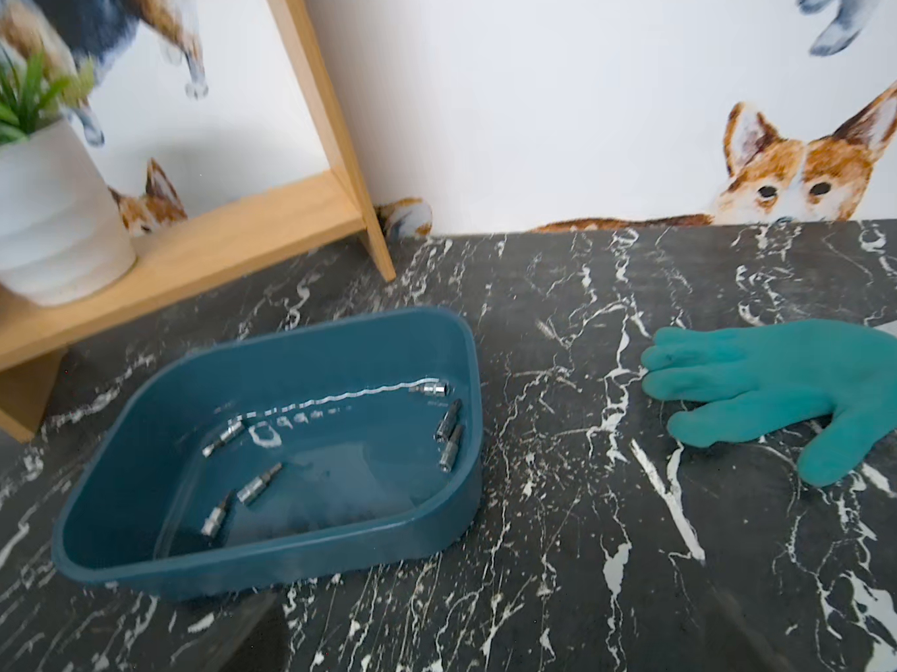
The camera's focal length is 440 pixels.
Question: Compute the distance along the gripper's forward axis from the finger tips to the teal rubber-coated work glove at <772, 377>.
1) 20.2 centimetres
2) 40.0 centimetres
3) 28.5 centimetres
Answer: 1

Question: Left/right offset of the teal rubber-coated work glove at <772, 377> with respect to the end effector?
1) 18.5 centimetres to the left
2) 18.5 centimetres to the right
Answer: 2

